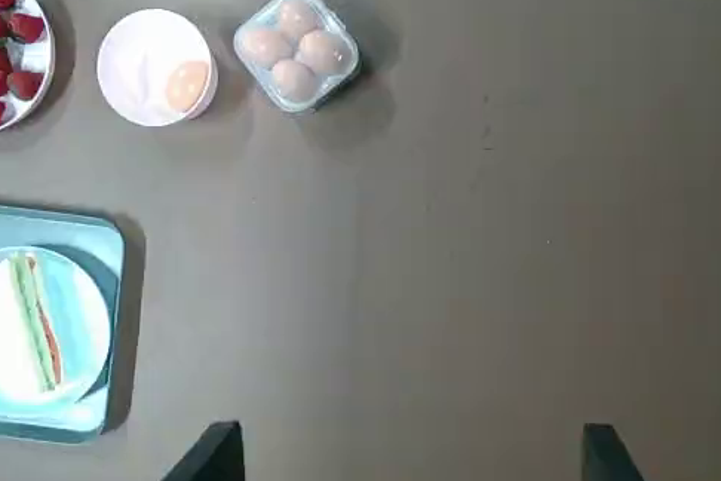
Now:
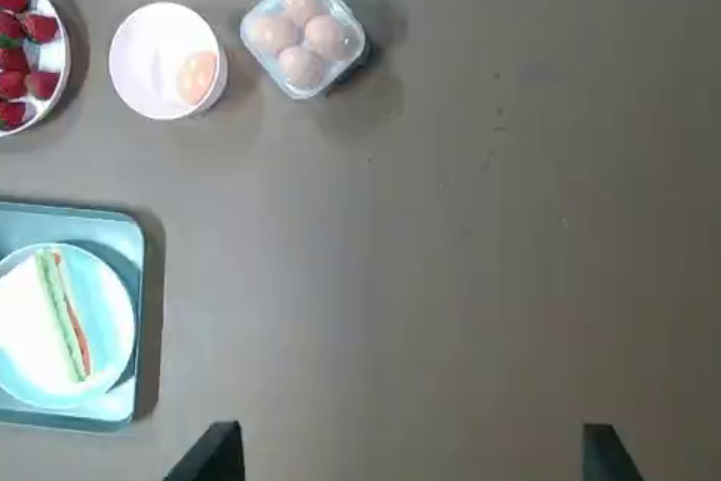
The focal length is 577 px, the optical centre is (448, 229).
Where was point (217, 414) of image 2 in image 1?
[191, 426]
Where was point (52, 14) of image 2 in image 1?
[39, 13]
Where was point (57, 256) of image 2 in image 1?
[31, 260]
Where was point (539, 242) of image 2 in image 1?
[522, 262]
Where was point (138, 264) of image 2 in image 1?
[116, 270]
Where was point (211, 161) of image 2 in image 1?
[197, 169]
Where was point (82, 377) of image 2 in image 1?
[51, 385]
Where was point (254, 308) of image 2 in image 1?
[234, 318]
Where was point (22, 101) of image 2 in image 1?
[2, 101]
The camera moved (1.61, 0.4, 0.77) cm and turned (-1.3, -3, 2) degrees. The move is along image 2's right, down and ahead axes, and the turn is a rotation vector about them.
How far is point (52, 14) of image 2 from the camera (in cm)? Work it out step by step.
In image 1: (39, 13)
Lens distortion: small
With the camera's turn undone = (39, 13) rotated by (1.3, 3, -2) degrees = (72, 19)
Disparity in x = 72 − 52 = 20 px
Pixels from centre = 72 − 448 = -376 px
Depth = (focal length × move right − pixels from centre × move ahead) / disparity = (577 × 1.61 − (-376) × 0.77) / 20 = (928.97 − (-289.52)) / 20 = 1218.49 / 20 = 60.9 cm
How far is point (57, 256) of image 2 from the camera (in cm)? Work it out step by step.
In image 1: (31, 260)
Lens distortion: small
With the camera's turn undone = (31, 260) rotated by (1.3, 3, -2) degrees = (77, 260)
Disparity in x = 77 − 57 = 20 px
Pixels from centre = 77 − 448 = -371 px
Depth = (focal length × move right − pixels from centre × move ahead) / disparity = (577 × 1.61 − (-371) × 0.77) / 20 = (928.97 − (-285.67)) / 20 = 1214.64 / 20 = 60.7 cm
